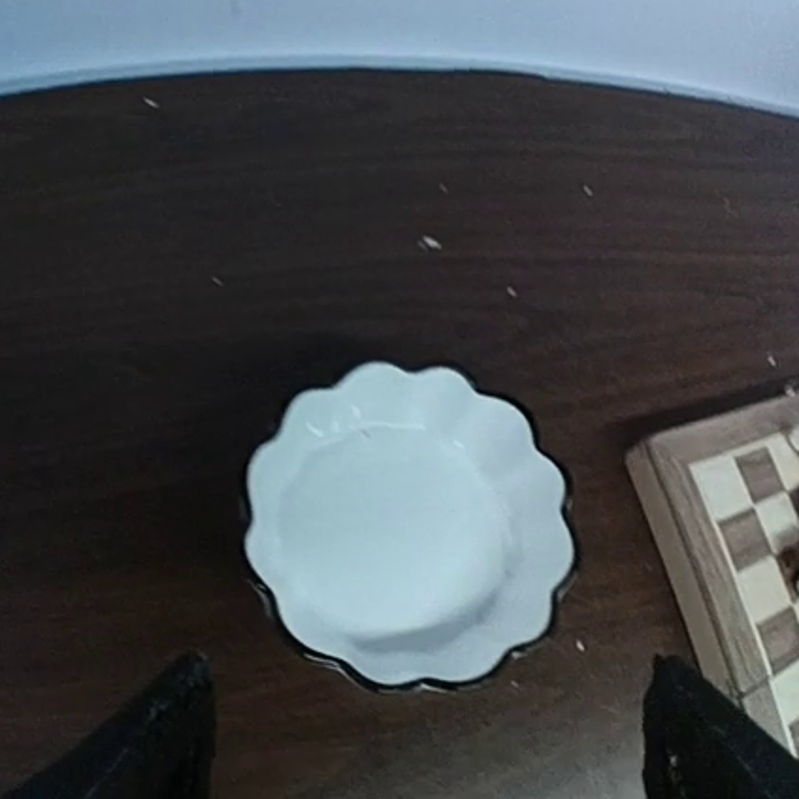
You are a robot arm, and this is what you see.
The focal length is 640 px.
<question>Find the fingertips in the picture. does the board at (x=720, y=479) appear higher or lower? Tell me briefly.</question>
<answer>The board at (x=720, y=479) is higher in the picture.</answer>
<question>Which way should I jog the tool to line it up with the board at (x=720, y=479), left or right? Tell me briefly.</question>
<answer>Looks like right.</answer>
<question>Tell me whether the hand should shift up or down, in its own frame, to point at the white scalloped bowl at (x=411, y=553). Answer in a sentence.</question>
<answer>Shift down.</answer>
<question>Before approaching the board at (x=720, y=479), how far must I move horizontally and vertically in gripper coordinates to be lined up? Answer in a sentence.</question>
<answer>It's 155 mm to the right and 98 mm down in the gripper's frame.</answer>
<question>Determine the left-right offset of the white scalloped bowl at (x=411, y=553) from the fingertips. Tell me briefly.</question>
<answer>Around 9 mm to the left.</answer>
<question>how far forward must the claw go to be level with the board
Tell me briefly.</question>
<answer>199 mm from the fingertips.</answer>
